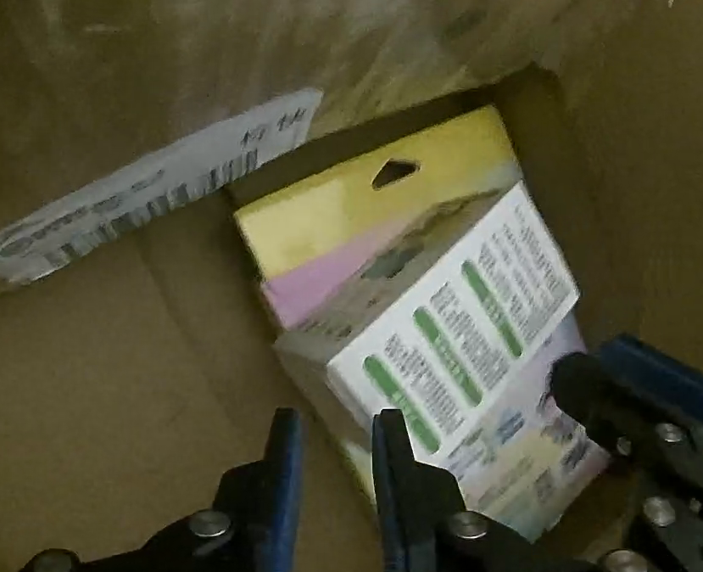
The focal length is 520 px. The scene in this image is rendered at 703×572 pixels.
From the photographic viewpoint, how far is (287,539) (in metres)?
0.084

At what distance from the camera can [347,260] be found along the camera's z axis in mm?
196

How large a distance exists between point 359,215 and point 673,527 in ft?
0.496

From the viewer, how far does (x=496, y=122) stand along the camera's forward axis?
226mm

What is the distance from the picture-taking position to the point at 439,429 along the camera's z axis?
0.556 feet

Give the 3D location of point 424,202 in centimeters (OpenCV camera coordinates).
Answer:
(3.0, -3.4, 21.0)

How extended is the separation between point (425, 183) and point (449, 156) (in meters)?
0.018

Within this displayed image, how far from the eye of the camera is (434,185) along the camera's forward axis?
0.211m

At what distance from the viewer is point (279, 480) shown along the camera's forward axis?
9.6 centimetres

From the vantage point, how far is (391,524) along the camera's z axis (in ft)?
0.282

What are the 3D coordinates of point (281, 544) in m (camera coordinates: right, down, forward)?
(-0.012, 0.044, 0.081)

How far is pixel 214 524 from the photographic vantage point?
8.2 cm

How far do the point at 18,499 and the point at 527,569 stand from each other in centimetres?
19.9

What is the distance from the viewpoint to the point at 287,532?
0.087 metres

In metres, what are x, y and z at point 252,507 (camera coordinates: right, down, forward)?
(-0.018, 0.041, 0.089)

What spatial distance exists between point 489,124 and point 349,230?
0.087 meters
